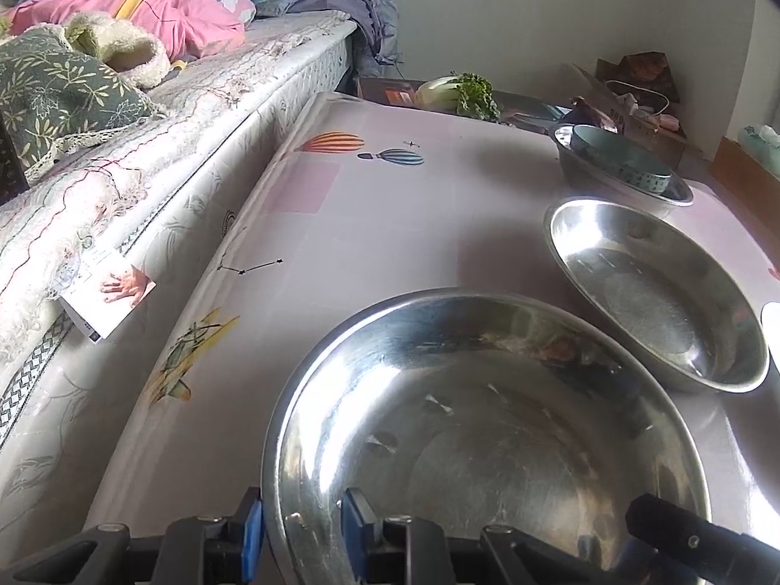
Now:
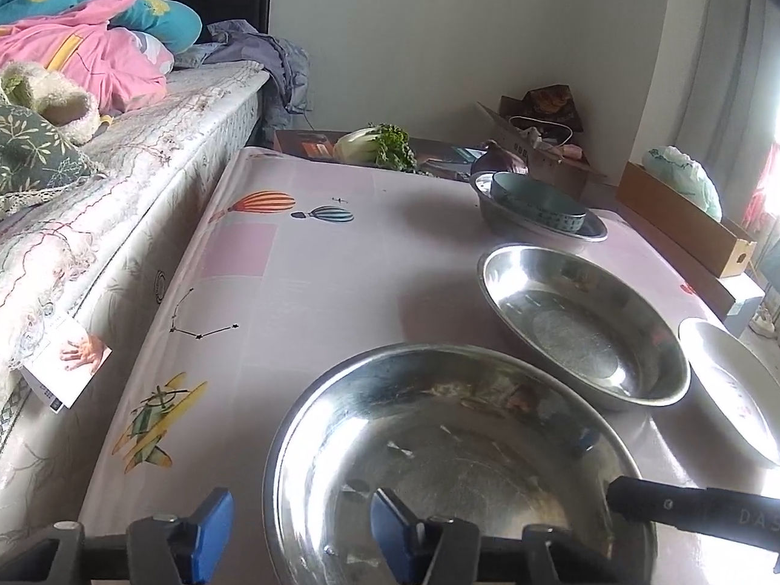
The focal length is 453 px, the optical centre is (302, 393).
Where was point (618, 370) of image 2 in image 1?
[692, 348]
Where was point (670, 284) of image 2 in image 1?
[757, 266]
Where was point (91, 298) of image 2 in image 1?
[147, 235]
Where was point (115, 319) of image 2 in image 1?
[175, 257]
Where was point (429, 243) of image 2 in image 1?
[502, 192]
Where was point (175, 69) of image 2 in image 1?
[257, 17]
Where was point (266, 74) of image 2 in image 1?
[352, 23]
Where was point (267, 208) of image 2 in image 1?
[333, 148]
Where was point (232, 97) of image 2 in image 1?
[314, 44]
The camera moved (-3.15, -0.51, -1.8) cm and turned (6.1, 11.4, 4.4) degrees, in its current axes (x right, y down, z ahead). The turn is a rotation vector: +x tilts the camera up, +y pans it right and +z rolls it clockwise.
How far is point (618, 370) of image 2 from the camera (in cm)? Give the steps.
In image 1: (692, 348)
Lens distortion: too large to triangulate
Depth by eye: about 30.0 cm
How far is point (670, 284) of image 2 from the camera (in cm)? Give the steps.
In image 1: (757, 266)
Lens distortion: too large to triangulate
Depth by eye: about 43.7 cm
